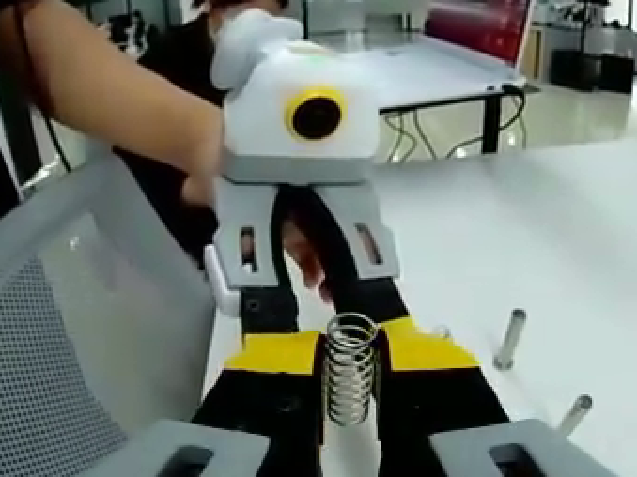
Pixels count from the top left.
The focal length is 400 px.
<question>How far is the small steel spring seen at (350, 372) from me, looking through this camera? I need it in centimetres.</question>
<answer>11.8</answer>
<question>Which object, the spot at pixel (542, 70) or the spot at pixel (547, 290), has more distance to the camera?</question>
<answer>spot at pixel (542, 70)</answer>
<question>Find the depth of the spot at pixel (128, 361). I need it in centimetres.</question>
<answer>26.1</answer>
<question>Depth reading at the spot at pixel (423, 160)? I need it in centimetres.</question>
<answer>63.6</answer>
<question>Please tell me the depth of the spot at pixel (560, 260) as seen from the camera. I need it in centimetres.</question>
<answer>38.0</answer>
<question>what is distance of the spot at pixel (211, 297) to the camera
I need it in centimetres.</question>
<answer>38.5</answer>
